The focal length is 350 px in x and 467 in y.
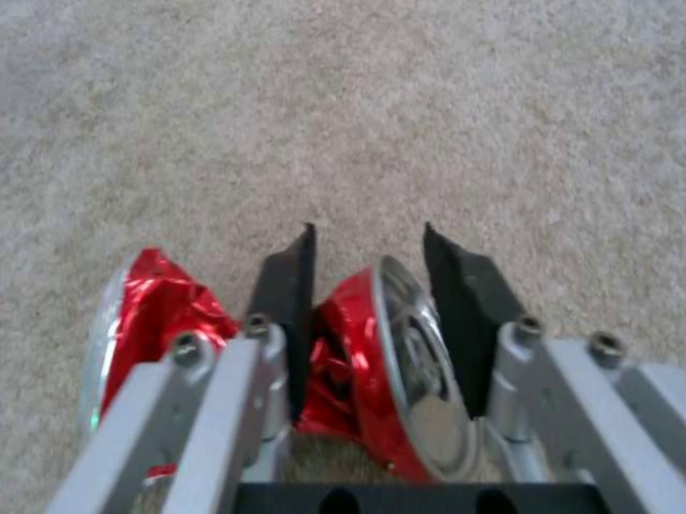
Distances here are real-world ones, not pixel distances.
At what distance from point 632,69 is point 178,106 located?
0.263 metres

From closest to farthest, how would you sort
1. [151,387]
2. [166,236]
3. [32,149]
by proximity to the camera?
1. [151,387]
2. [166,236]
3. [32,149]

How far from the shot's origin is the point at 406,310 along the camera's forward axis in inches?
4.57

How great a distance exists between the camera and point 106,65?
0.232 metres

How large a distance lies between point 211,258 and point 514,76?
0.182m

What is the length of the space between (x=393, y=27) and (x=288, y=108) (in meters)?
0.085

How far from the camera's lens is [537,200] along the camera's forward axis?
0.536ft

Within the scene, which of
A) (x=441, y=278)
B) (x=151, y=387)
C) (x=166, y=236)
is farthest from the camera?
(x=166, y=236)

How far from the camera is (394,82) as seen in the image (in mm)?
205

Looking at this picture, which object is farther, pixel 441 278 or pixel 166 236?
pixel 166 236

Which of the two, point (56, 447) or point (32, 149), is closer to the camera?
point (56, 447)

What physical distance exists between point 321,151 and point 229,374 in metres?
0.134

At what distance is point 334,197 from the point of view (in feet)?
0.566

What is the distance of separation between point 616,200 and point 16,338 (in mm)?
272

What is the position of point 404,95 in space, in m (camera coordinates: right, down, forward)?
(0.035, -0.070, 0.200)

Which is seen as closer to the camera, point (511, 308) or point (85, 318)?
point (511, 308)

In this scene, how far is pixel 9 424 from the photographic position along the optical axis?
0.135 metres

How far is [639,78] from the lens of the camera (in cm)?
19.3

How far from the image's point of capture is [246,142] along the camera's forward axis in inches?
7.59

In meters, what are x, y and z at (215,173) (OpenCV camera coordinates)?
(-0.068, -0.033, 0.184)

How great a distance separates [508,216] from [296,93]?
12.8 cm

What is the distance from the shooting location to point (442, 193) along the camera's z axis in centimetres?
16.9

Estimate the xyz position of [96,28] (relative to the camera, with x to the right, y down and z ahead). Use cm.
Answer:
(-18.0, -12.4, 25.2)
